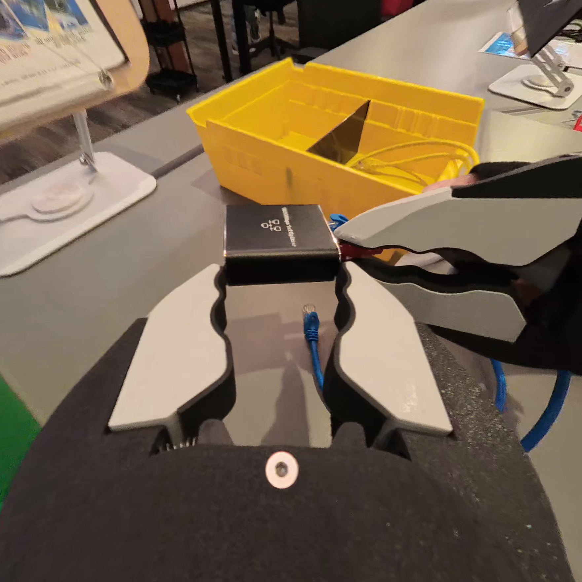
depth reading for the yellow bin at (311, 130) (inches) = 17.5
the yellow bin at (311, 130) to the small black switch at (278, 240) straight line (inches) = 15.8
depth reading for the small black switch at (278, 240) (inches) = 5.2
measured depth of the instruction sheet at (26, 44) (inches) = 8.8
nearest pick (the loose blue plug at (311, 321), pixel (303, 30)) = loose blue plug at (311, 321)
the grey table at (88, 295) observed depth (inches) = 11.1
